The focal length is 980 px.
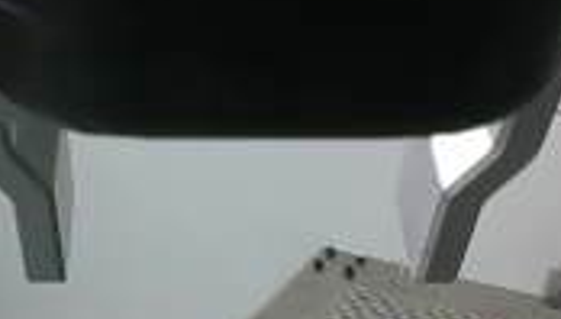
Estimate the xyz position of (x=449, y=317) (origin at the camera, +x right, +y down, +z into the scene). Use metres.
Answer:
(0.142, 0.134, 0.844)

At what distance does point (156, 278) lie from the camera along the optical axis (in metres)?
1.68

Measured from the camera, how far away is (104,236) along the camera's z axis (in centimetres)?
170.6

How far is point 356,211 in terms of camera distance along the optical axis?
4.851 feet

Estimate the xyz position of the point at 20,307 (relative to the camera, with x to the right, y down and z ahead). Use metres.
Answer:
(-0.504, 0.289, 1.857)

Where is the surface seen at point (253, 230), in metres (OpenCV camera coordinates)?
(-0.043, 0.113, 1.563)

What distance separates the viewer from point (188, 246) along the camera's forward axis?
1.63 metres

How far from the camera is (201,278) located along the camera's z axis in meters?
1.64

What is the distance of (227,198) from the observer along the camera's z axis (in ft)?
5.13

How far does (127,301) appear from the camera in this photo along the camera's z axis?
5.668 ft

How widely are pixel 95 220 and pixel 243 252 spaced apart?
29.3cm

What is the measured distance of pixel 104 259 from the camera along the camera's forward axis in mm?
1722

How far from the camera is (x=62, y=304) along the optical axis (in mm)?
1805
